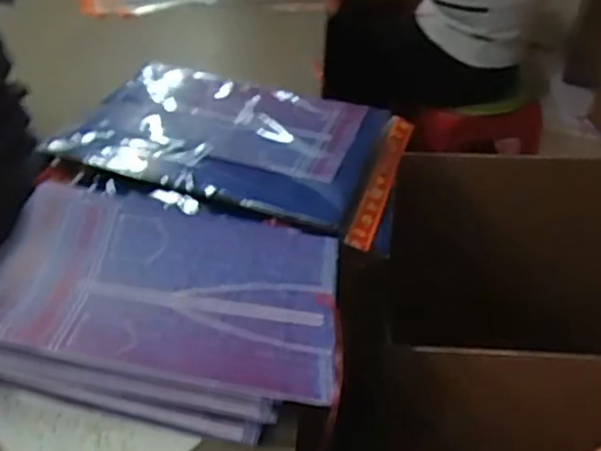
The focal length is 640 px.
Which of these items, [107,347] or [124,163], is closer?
[107,347]

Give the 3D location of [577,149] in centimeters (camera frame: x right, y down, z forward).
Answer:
(106.1, -29.2, 246.8)

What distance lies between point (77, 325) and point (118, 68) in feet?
3.690

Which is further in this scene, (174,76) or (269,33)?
(269,33)

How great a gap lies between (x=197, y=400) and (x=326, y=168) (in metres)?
0.368

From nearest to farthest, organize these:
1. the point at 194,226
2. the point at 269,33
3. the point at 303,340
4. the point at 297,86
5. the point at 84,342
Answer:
the point at 84,342 → the point at 303,340 → the point at 194,226 → the point at 269,33 → the point at 297,86

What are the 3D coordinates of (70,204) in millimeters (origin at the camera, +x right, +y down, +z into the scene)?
(-251, -23, 697)

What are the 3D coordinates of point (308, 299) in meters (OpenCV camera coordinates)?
(0.008, 0.075, 0.649)

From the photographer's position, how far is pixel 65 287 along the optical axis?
1.967 ft

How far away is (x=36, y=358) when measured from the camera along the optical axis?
535 millimetres

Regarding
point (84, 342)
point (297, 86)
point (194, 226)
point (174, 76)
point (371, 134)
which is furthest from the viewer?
point (297, 86)

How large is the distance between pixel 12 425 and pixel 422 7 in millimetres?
1413

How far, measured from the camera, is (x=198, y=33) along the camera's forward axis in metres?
1.456

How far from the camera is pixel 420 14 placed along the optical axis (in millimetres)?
1635

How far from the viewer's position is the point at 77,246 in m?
0.646

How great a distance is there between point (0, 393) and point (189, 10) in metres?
1.042

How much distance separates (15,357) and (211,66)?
3.703ft

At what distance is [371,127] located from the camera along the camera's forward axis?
90.6 cm

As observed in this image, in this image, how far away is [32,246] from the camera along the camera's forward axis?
0.643 metres

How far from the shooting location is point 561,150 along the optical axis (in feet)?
8.111

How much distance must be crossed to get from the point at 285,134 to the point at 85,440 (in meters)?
0.482

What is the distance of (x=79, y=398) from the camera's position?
56.2 centimetres

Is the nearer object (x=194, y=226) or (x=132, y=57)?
(x=194, y=226)
